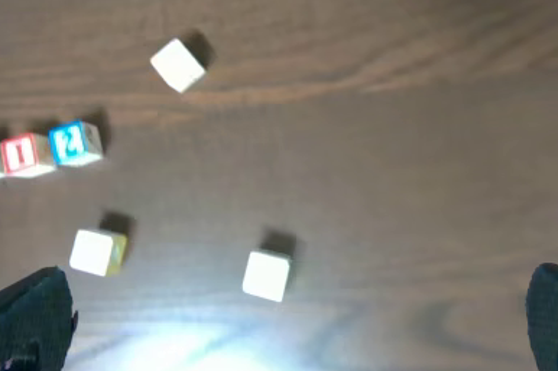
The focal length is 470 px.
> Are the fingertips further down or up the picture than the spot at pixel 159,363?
In the picture, the fingertips appear further up.
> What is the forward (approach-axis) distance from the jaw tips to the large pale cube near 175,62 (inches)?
Roughly 12.5 in ahead of the tips.
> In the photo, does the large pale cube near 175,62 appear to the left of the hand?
Yes
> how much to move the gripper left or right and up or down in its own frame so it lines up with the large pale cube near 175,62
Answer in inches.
Go 4.0 in left and 1.7 in down.
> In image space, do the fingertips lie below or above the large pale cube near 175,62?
The fingertips appear below the large pale cube near 175,62 in the camera image.
